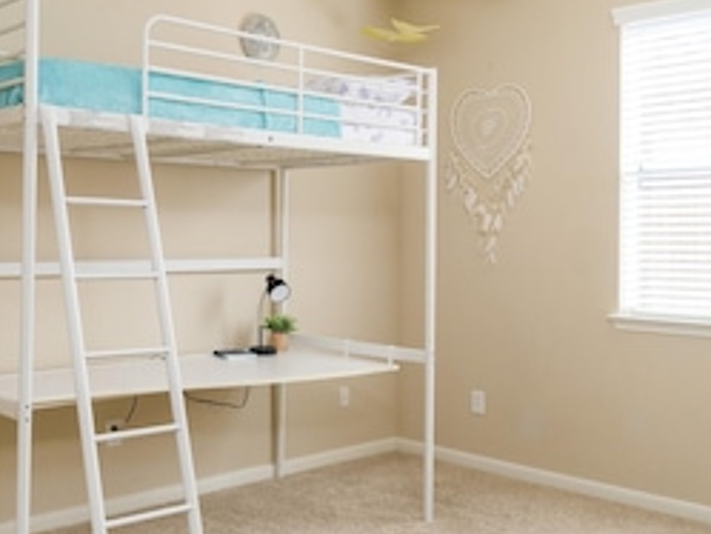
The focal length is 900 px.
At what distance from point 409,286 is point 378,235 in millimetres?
350

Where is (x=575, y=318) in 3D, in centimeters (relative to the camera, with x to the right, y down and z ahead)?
(104, 25, 440)

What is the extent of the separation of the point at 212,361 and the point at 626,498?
2001mm

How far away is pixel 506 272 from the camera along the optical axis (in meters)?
4.66

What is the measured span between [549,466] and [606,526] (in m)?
0.64

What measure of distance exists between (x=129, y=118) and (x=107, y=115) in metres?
0.07

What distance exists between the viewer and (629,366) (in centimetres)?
422

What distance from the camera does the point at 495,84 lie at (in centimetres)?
466

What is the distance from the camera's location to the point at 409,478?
463 cm

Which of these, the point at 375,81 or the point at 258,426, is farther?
the point at 258,426

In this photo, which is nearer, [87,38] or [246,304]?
[87,38]

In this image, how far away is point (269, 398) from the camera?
4.54 meters

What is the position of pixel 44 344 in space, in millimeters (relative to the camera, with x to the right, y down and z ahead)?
(-1285, 319, 3644)

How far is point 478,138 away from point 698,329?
1462 mm

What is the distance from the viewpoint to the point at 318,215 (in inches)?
188

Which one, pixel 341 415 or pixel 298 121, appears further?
pixel 341 415

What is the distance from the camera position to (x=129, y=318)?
3944 millimetres

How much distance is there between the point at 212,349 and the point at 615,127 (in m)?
2.15

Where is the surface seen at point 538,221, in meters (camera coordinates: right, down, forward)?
(0.89, -0.22, 4.52)

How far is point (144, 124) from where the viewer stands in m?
2.72

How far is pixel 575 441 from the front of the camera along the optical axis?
4.40 meters
